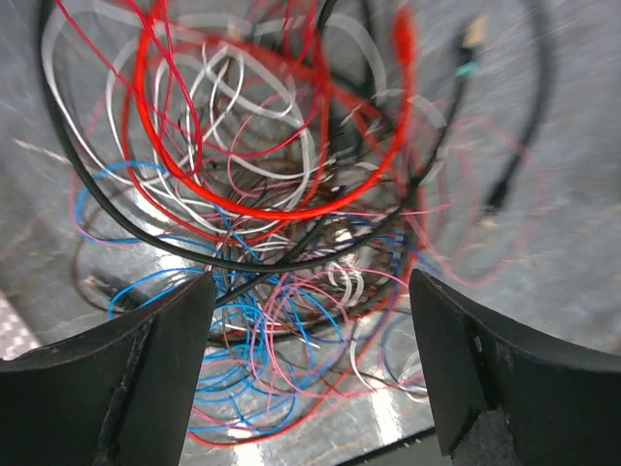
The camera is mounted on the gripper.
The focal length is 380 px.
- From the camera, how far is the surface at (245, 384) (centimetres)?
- 30.4 cm or so.
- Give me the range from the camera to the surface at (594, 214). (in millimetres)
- Estimated at 343 mm.
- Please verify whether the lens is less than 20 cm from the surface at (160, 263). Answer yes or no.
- No
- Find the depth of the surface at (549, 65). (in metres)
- I'd estimate 0.298 m.
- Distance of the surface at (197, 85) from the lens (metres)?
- It's roughly 0.243 m from the lens.
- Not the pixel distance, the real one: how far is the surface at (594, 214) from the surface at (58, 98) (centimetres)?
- The distance is about 42.8 cm.
